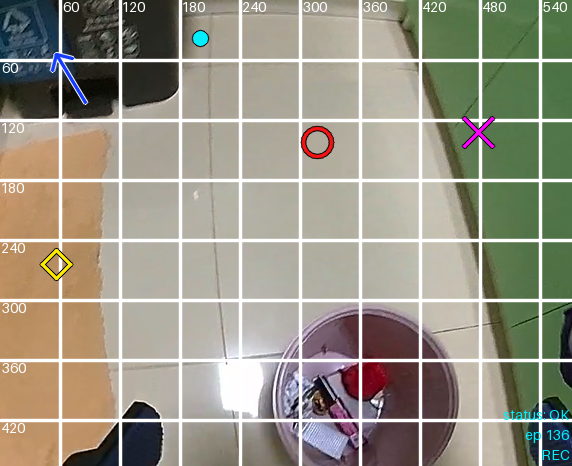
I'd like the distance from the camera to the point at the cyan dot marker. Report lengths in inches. approx. 36.1 inches
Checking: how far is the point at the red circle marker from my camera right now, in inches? approx. 32.5 inches
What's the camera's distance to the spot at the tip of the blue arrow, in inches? approx. 25.4 inches
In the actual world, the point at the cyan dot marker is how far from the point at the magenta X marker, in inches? approx. 24.6 inches
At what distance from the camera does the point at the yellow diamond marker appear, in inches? approx. 26.6 inches
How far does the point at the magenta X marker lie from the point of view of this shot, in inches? approx. 28.4 inches
